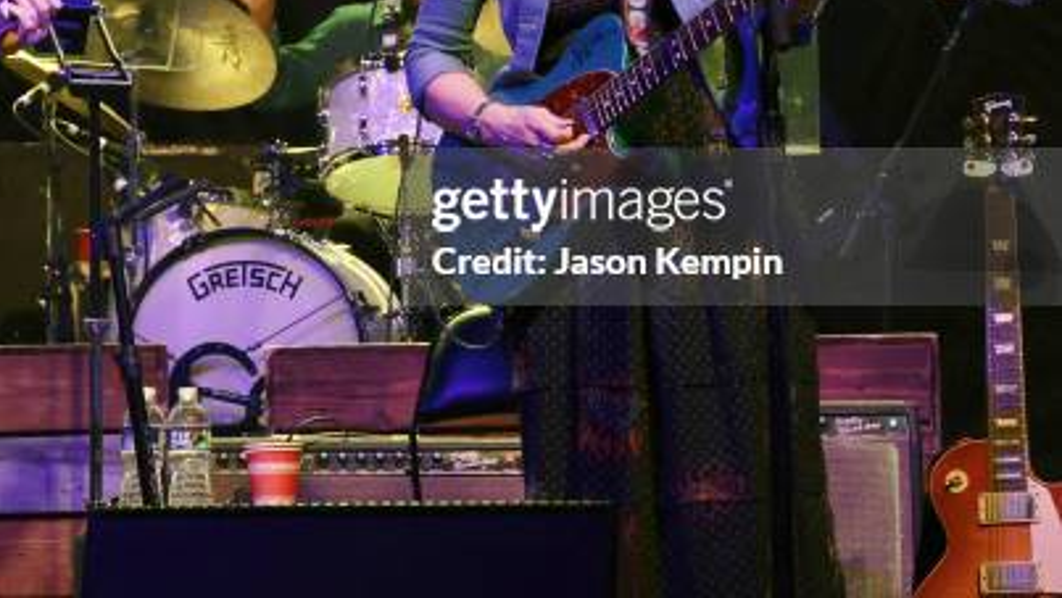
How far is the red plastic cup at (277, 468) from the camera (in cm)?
1045.3
